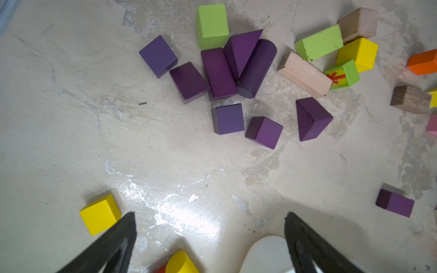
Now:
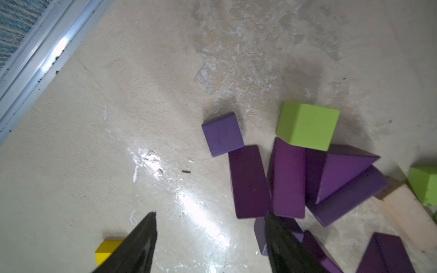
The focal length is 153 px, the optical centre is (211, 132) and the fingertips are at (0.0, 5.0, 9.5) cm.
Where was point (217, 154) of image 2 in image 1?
[161, 74]
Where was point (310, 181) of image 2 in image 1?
[232, 68]
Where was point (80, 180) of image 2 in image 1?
[44, 150]
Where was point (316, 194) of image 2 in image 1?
[237, 70]
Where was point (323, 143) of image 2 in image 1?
[224, 29]
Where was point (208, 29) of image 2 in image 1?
out of view
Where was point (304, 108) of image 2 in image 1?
[201, 9]
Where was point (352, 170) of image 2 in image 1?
[251, 44]
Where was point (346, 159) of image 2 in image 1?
[243, 37]
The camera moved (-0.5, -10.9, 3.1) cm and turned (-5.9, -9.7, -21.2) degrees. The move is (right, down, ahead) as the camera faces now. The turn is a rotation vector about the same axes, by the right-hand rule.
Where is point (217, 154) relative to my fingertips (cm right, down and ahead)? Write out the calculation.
In image 1: (161, 74)
Lens distortion: small
With the camera's turn undone = (161, 74) rotated by (5.9, 9.7, 21.2) degrees = (213, 47)
Shift in y = 47 - 154 = -107 px
Pixels from centre = 47 - 132 = -85 px
Depth = (focal length * move down - pixels from centre * move ahead) / shift = (153 * (-10.9) - (-85) * 3.1) / (-107) = (-1667.7 - (-263.5)) / (-107) = -1404.2 / (-107) = 13.1 cm
Right of the camera ≈ 0.5 cm
Down from the camera ≈ 1.7 cm
From the fingertips = (right, down, depth) - fingertips = (0.5, 1.7, 13.1) - (0.0, 5.0, 9.5) = (0.5, -3.3, 3.6) cm
Is that point where the fingertips would close? no
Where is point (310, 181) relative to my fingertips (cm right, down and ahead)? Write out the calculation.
In image 1: (232, 68)
Lens distortion: small
With the camera's turn undone = (232, 68) rotated by (5.9, 9.7, 21.2) degrees = (288, 63)
Shift in y = 63 - 181 = -118 px
Pixels from centre = 63 - 132 = -69 px
Depth = (focal length * move down - pixels from centre * move ahead) / shift = (153 * (-10.9) - (-69) * 3.1) / (-118) = (-1667.7 - (-213.9)) / (-118) = -1453.8 / (-118) = 12.3 cm
Right of the camera ≈ 8.0 cm
Down from the camera ≈ 3.8 cm
From the fingertips = (right, down, depth) - fingertips = (8.0, 3.8, 12.3) - (0.0, 5.0, 9.5) = (8.0, -1.2, 2.8) cm
Is that point where the fingertips would close? no
